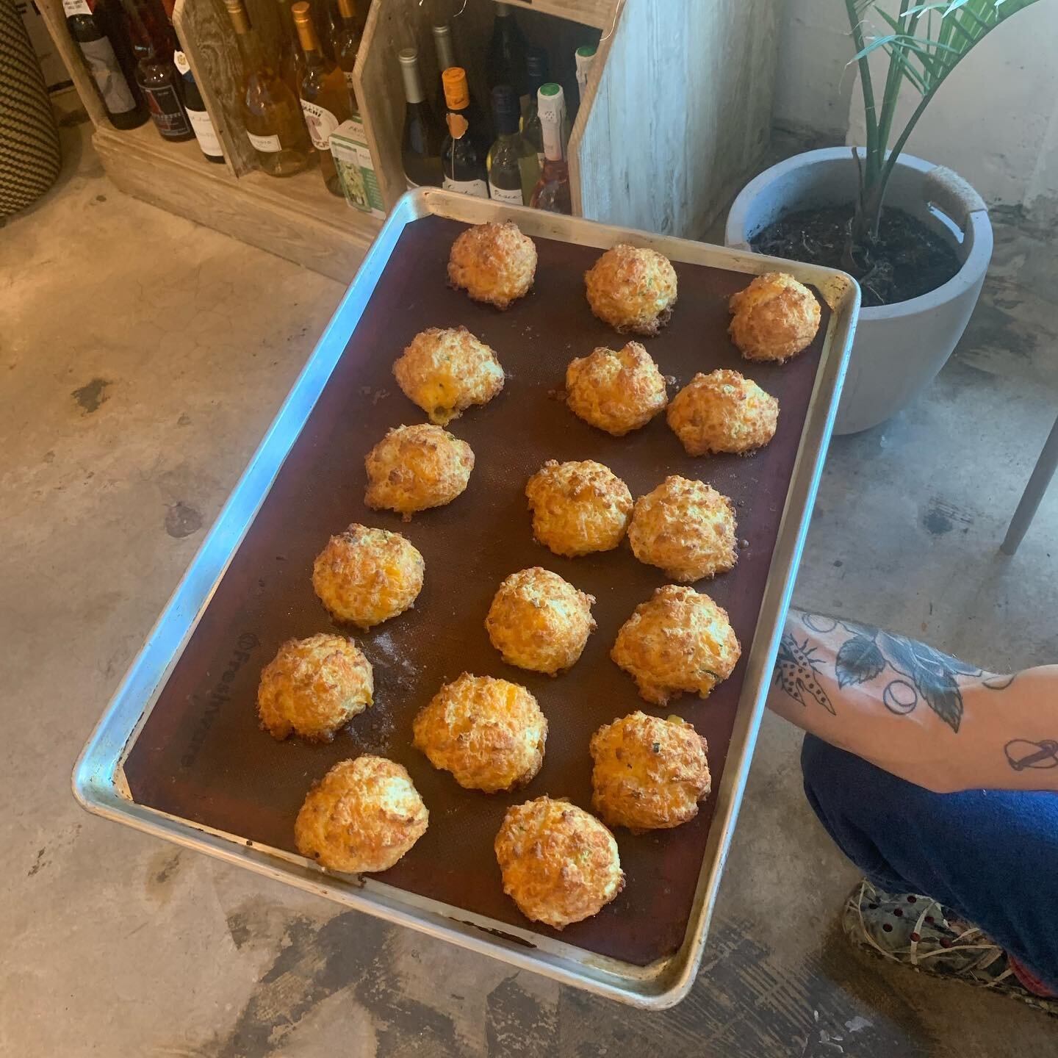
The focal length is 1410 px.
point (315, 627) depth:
131 cm
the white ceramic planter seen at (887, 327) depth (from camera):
164 cm
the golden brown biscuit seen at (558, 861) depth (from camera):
116 cm
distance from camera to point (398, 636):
131 cm
